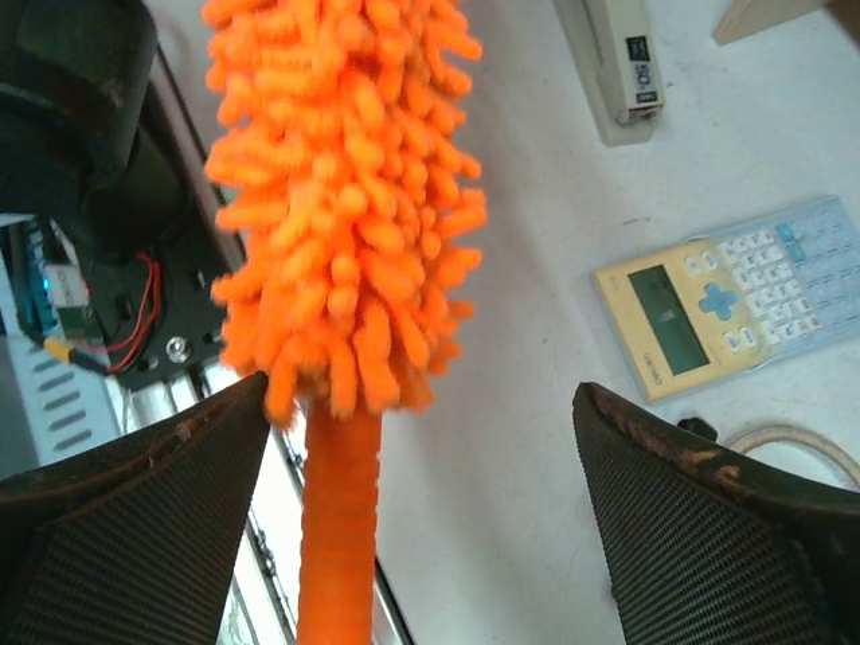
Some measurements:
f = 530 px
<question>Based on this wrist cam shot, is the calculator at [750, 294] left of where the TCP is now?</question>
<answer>No</answer>
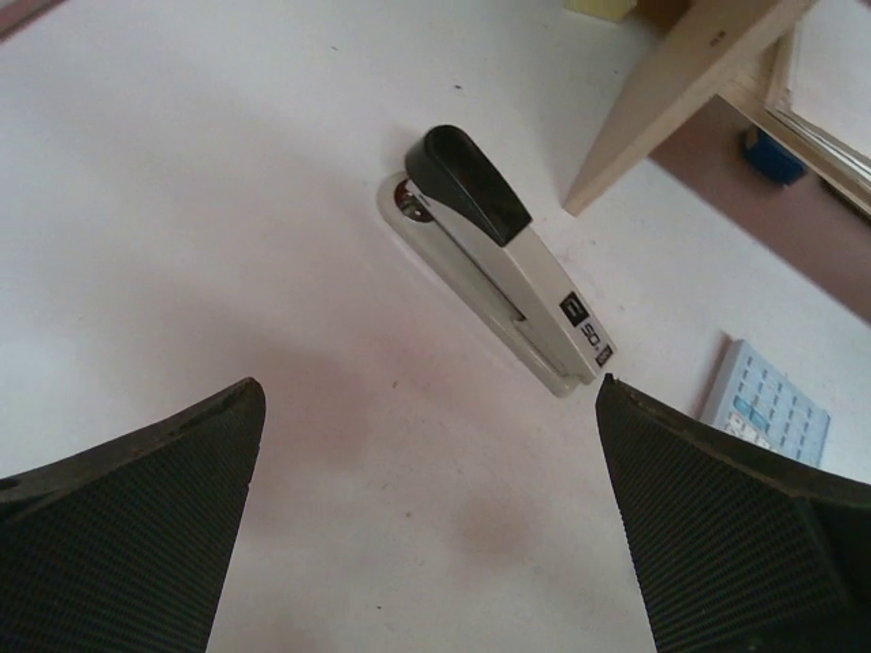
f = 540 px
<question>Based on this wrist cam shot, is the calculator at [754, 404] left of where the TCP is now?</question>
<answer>No</answer>
